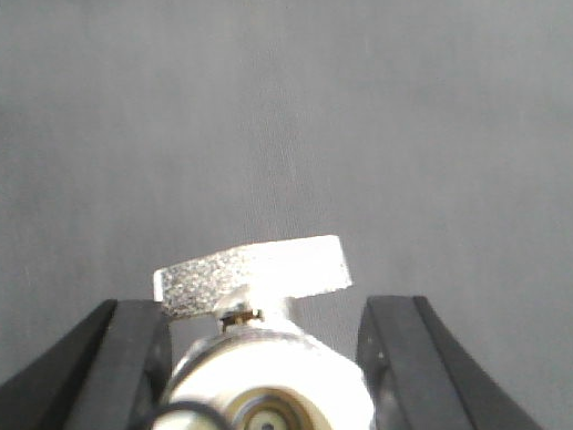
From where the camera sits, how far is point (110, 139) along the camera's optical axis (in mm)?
532

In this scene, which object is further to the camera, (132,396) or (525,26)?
(525,26)

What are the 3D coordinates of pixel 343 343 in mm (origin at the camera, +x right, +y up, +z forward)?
(43, -97, 429)

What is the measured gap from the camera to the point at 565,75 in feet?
1.896

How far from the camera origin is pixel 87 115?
1.794ft

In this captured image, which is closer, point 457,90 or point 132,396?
point 132,396

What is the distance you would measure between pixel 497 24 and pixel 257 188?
0.337 m

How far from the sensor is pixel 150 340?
0.336 ft

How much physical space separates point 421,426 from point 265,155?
1.492 ft

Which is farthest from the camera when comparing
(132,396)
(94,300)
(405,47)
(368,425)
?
(405,47)

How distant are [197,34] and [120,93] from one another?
0.115 m

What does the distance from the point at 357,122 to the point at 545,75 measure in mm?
206

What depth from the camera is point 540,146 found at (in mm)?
536

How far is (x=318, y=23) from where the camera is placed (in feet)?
2.012

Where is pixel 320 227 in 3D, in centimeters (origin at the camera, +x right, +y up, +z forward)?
(3.0, -1.1, 49.0)

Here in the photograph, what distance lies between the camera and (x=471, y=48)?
1.954ft

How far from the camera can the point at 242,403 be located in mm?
113

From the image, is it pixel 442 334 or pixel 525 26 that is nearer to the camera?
pixel 442 334

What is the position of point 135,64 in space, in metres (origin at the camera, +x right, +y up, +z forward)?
(-0.165, 0.164, 0.582)

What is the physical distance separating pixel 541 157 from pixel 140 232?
1.237ft

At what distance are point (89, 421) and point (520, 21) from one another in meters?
0.654

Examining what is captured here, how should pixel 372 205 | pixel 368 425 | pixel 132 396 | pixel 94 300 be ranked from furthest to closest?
pixel 372 205, pixel 94 300, pixel 368 425, pixel 132 396

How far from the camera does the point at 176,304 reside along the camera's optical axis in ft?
0.481
